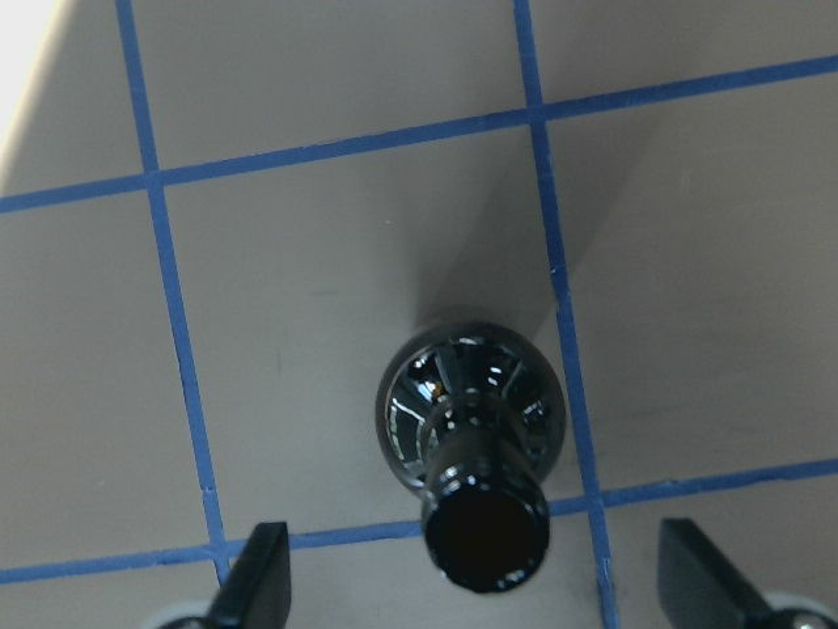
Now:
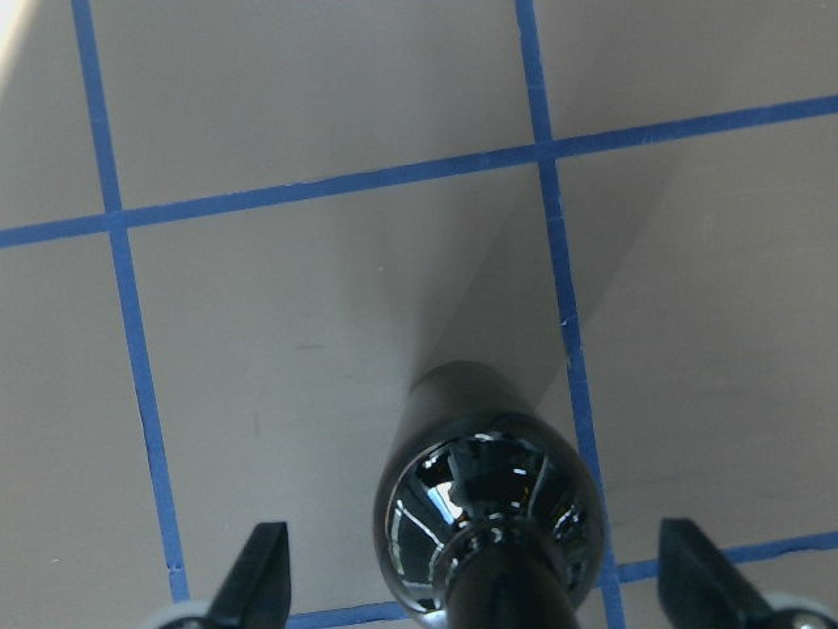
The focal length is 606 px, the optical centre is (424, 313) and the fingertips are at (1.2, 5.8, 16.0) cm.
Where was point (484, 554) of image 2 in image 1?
[462, 430]
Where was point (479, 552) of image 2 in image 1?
[458, 429]
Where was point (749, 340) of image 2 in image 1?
[723, 286]
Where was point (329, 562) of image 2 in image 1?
[343, 485]
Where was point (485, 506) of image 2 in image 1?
[462, 382]
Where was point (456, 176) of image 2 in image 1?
[456, 137]
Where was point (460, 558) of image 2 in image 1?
[438, 429]
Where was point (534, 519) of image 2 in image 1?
[507, 399]
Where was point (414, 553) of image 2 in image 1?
[407, 436]
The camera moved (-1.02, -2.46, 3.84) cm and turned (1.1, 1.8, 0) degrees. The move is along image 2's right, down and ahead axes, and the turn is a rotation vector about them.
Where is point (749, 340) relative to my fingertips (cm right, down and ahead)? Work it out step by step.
Same point in image 1: (723, 286)
Lens distortion: small
With the camera's turn undone = (723, 286) rotated by (-1.1, -1.8, 0) degrees = (699, 298)
Parallax in x = 699 - 749 = -50 px
Pixels from centre = 699 - 424 = 275 px
Depth = (focal length × move right - pixels from centre × move ahead) / parallax = (606 × (-1.02) - 275 × 3.84) / (-50) = (-618.12 - 1056) / (-50) = -1674.12 / (-50) = 33.5 cm
Right of the camera = (x - centre x) × depth / focal length = (749 - 424) × 33.5 / 606 = 18.0 cm
Down from the camera = (y - centre y) × depth / focal length = (340 - 313) × 33.5 / 606 = 1.5 cm
Offset = (right, down, depth) - fingertips = (18.0, 1.5, 33.5) - (1.2, 5.8, 16.0) = (16.8, -4.3, 17.5) cm
Between the fingers? no
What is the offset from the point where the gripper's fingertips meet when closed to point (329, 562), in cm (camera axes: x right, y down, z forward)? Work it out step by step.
Same point in image 1: (343, 485)
Lens distortion: small
With the camera's turn undone = (343, 485) rotated by (-1.1, -1.8, 0) degrees = (323, 498)
Parallax in y = 498 - 562 = -64 px
Pixels from centre = 498 - 313 = 185 px
Depth = (focal length × move down - pixels from centre × move ahead) / parallax = (606 × (-2.46) - 185 × 3.84) / (-64) = (-1490.76 - 710.4) / (-64) = -2201.16 / (-64) = 34.4 cm
Right of the camera = (x - centre x) × depth / focal length = (329 - 424) × 34.4 / 606 = -5.4 cm
Down from the camera = (y - centre y) × depth / focal length = (562 - 313) × 34.4 / 606 = 14.1 cm
Offset = (right, down, depth) - fingertips = (-5.4, 14.1, 34.4) - (1.2, 5.8, 16.0) = (-6.6, 8.3, 18.4) cm
Between the fingers? no
